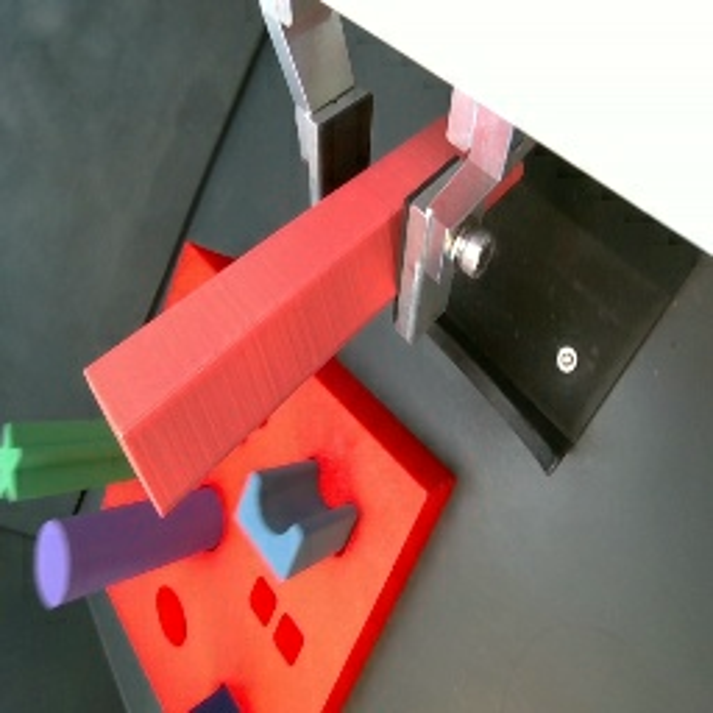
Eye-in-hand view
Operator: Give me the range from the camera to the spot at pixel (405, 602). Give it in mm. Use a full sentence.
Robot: Seen from the camera, the spot at pixel (405, 602) lies at a depth of 277 mm.
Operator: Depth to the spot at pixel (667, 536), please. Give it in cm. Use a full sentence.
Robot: From the viewpoint of this photo, the spot at pixel (667, 536) is 20.9 cm away.
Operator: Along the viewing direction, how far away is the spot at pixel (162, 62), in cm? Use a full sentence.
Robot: The spot at pixel (162, 62) has a depth from the camera of 35.1 cm.
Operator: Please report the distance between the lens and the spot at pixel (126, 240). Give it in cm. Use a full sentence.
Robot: Seen from the camera, the spot at pixel (126, 240) lies at a depth of 39.2 cm.
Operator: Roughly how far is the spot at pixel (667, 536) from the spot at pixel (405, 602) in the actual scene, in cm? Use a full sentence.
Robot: The estimated distance from the spot at pixel (405, 602) to the spot at pixel (667, 536) is 14.6 cm.
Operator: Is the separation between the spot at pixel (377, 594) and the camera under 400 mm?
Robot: Yes
